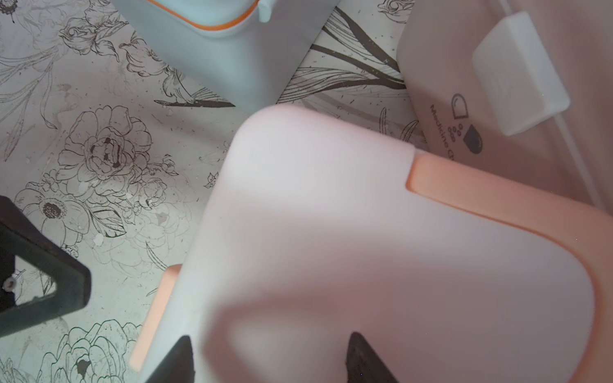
Prompt: If I'm looking through this camera, how far away is the surface at <509, 207>?
Response: 109 mm

Prompt: am i right that the surface at <204, 12> is further from camera than the surface at <128, 134>
Response: Nope

Prompt: Is the camera more than 40 mm away from the surface at <341, 195>?
Response: Yep

Prompt: At what distance from the camera does the surface at <418, 328> appear?
Response: 102 mm

Prompt: Judge whether the surface at <359, 254> lies more than 60 mm away from the camera.
Response: Yep

Prompt: What's the camera depth reading for the surface at <551, 310>?
Response: 103 mm

